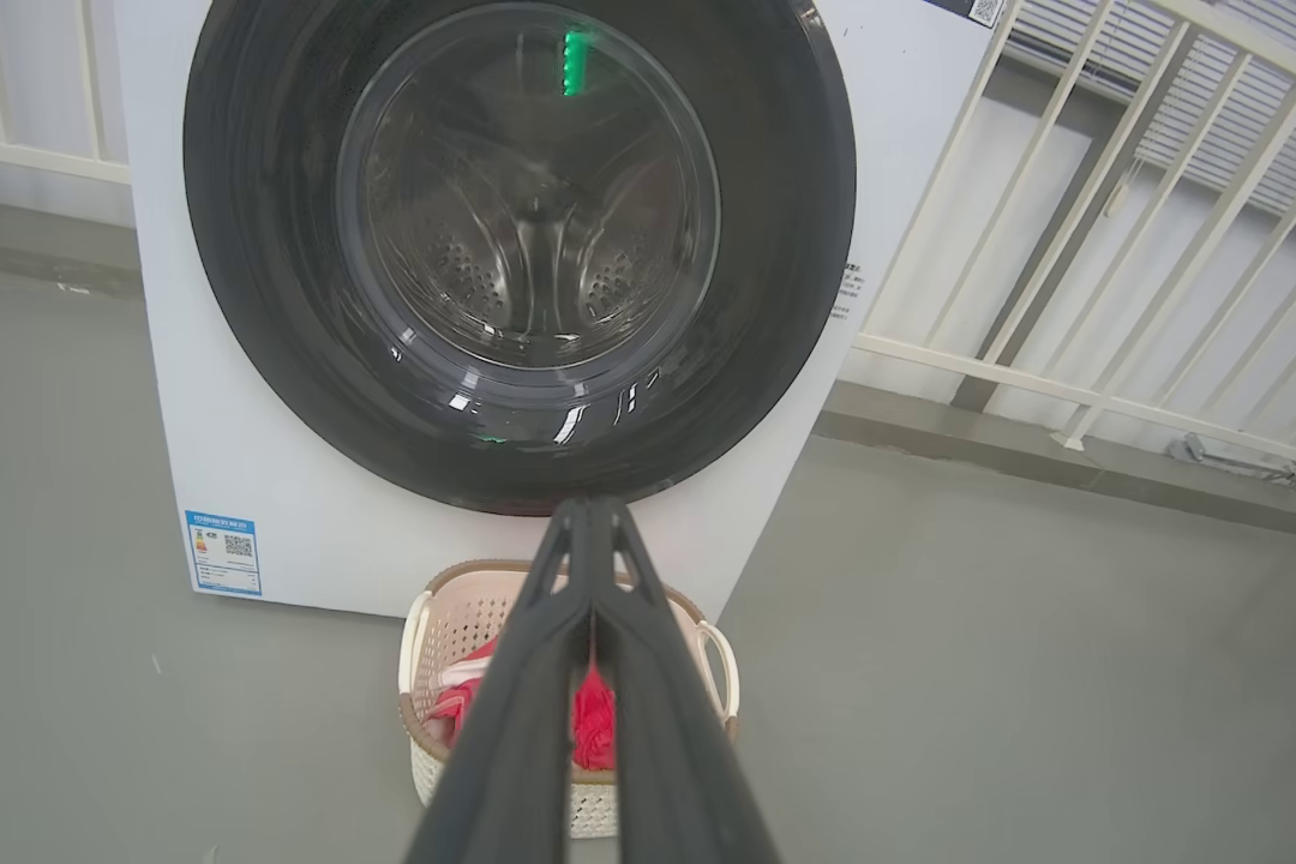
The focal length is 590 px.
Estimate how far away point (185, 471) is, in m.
0.547
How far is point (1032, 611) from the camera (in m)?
1.030
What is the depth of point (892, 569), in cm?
104.4
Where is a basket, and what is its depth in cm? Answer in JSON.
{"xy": [460, 610], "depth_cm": 60.8}
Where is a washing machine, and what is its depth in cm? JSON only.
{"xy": [523, 220], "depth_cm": 49.1}
